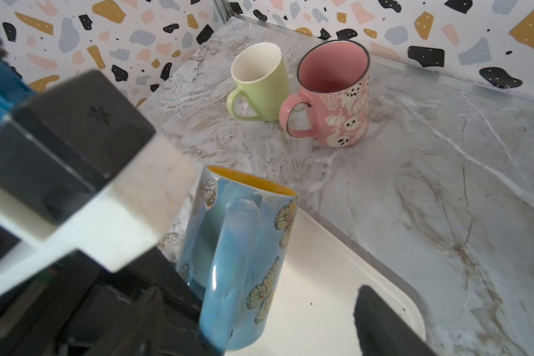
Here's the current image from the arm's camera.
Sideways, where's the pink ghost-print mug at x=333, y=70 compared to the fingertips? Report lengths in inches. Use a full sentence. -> The lateral move that lines the hand up with the pink ghost-print mug at x=333, y=70 is 4.2 inches to the right.
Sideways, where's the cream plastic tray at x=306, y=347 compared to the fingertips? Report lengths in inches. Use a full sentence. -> The lateral move that lines the hand up with the cream plastic tray at x=306, y=347 is 2.1 inches to the right.
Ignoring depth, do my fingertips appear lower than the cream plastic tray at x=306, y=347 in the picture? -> No.
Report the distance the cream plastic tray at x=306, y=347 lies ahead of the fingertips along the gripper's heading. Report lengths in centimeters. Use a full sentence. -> Ignoring sideways offset, the cream plastic tray at x=306, y=347 is ahead of the fingertips along the gripper's axis by 9.6 centimeters.
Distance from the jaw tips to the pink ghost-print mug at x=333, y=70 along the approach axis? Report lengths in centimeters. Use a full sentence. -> Depth-wise, along the approach, the pink ghost-print mug at x=333, y=70 lies in front of the fingers by 30.2 centimeters.
